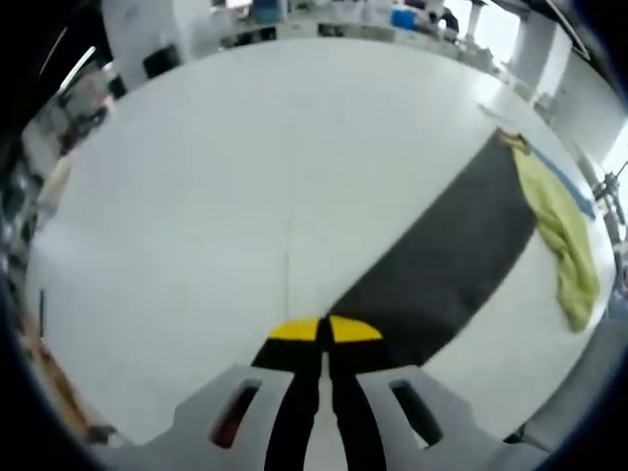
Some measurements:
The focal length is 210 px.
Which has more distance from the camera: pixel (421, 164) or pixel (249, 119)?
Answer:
pixel (249, 119)
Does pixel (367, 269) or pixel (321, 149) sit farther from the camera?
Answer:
pixel (321, 149)
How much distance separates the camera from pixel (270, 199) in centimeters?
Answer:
19.9
